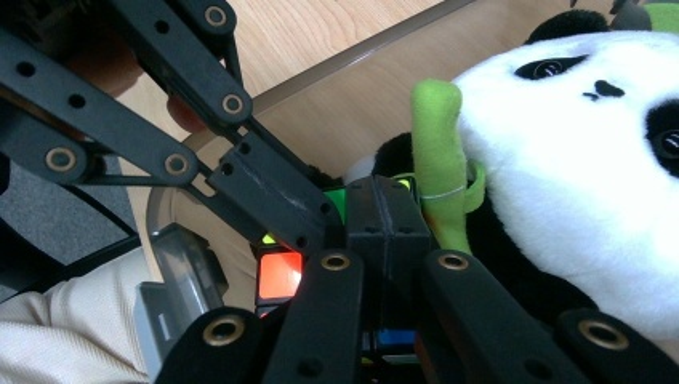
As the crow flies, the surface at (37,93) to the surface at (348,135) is 22 cm.
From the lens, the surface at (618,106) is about 12 cm away.
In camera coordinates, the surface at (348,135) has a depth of 29 cm.
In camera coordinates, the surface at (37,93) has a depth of 8 cm.
